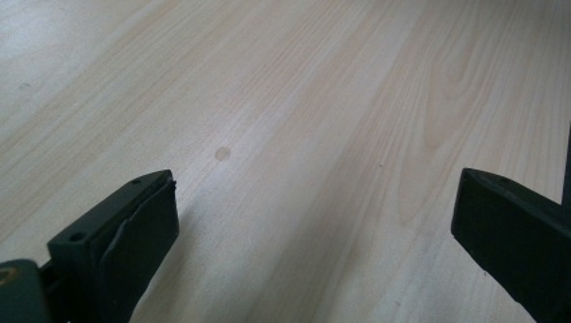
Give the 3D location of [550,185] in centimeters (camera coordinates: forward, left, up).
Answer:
(15.4, -14.0, -1.2)

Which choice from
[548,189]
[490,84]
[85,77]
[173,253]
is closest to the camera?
[173,253]

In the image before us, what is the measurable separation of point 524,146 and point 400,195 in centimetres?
8.8

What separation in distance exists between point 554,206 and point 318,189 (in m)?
0.076

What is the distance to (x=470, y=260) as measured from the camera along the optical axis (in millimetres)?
127

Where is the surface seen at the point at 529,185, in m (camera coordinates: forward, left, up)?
(0.151, -0.127, -0.012)

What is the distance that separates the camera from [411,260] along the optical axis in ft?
0.401

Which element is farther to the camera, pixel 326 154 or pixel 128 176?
pixel 326 154

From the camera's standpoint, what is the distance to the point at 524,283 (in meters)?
0.069

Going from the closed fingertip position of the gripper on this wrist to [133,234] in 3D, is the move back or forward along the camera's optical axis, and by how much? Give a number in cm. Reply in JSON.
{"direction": "back", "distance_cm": 4.7}

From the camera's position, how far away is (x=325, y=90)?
0.148m

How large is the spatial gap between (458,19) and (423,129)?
0.326 feet

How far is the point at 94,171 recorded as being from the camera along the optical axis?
0.366 ft

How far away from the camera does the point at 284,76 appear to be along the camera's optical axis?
14.7 centimetres

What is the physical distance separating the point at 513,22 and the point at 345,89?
15.3cm

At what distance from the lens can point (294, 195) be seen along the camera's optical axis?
0.404ft

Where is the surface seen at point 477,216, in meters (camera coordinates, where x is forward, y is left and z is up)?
(0.082, -0.054, -0.015)

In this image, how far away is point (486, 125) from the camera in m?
0.161

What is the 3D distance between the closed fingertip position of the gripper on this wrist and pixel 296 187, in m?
0.013

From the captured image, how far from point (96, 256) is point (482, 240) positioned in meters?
0.094

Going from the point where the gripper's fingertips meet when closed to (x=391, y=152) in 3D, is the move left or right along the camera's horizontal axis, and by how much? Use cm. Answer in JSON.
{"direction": "right", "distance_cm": 4.1}

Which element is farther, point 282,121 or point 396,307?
point 282,121

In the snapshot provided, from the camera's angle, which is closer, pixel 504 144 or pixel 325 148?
pixel 325 148

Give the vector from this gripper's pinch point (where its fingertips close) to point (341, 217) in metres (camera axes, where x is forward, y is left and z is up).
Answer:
(0.010, -0.014, -0.016)

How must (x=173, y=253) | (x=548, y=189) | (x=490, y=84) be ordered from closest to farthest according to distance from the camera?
(x=173, y=253), (x=548, y=189), (x=490, y=84)

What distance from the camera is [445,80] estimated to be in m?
0.168

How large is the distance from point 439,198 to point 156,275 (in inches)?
4.90
